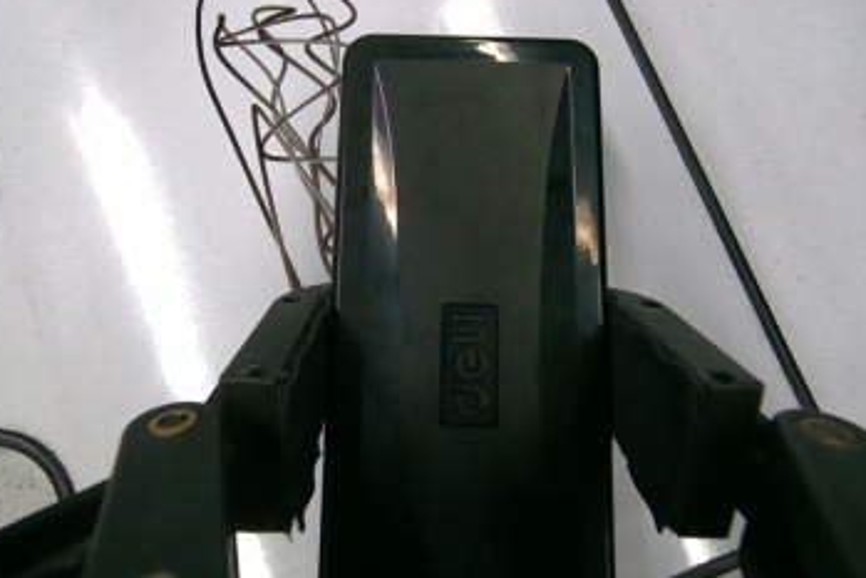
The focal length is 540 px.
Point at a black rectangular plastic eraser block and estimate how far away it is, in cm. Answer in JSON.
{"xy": [470, 400], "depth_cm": 7.8}
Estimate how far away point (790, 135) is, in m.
0.137
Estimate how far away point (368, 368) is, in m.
0.080
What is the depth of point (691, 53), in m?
0.140
